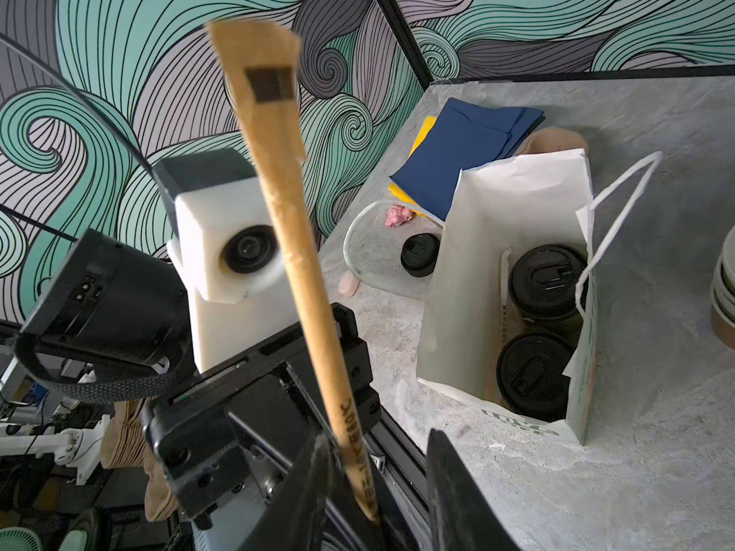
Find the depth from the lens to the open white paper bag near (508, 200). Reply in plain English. It's about 13.3 inches away.
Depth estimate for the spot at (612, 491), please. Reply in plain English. Somewhere near 13.8 inches.
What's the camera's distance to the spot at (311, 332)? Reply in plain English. It's about 2.7 inches away.
